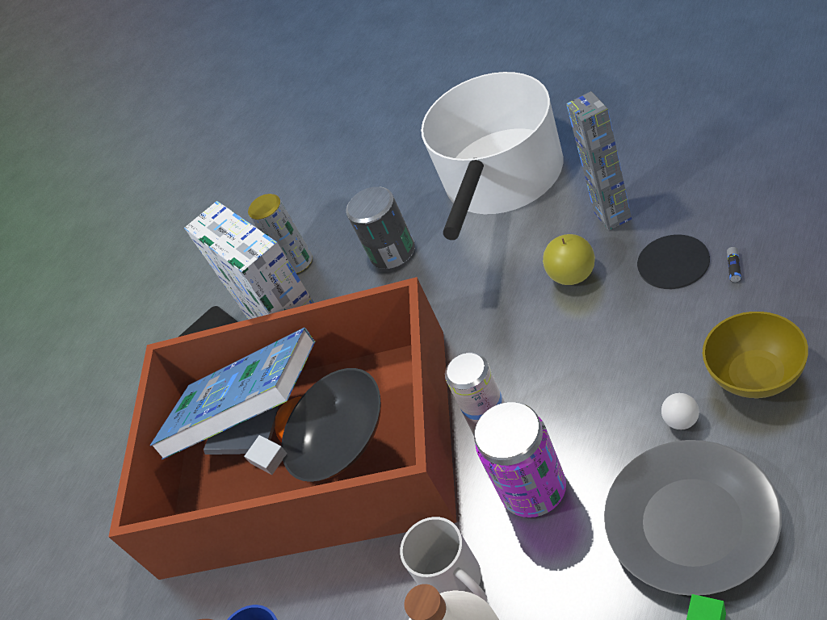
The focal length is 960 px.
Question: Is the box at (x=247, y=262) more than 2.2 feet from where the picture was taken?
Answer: yes

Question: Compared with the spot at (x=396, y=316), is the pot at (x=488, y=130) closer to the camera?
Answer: no

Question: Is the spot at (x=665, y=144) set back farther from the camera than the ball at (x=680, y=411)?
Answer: yes

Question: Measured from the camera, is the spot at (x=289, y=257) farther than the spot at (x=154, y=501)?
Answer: yes

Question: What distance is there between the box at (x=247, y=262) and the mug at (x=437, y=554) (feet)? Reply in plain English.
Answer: My estimate is 1.5 feet.

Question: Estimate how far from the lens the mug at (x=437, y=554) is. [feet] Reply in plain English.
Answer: It's roughly 3.7 feet from the lens.

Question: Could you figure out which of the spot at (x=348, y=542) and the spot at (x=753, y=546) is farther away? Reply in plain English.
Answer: It's the spot at (x=348, y=542).

